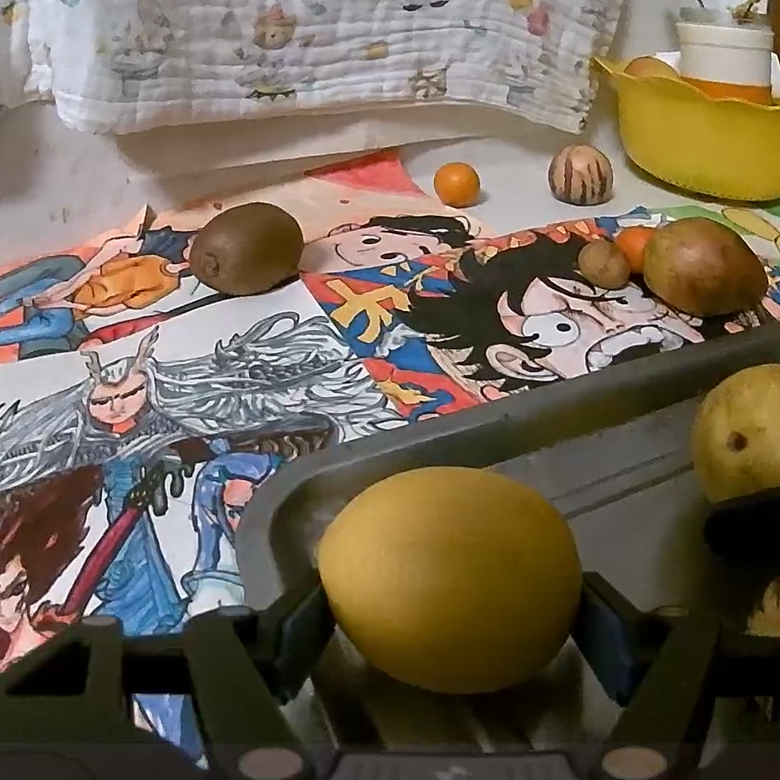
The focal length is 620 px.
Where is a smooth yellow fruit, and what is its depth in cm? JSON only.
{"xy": [448, 572], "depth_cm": 12.3}
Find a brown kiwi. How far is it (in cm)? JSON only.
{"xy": [248, 247], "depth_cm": 30.2}
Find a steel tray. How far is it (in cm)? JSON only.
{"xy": [602, 444], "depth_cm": 23.2}
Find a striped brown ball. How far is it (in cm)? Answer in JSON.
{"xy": [578, 172], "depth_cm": 42.1}
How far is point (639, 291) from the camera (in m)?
0.332
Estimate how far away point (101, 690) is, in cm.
7.0
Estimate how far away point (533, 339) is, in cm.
29.4
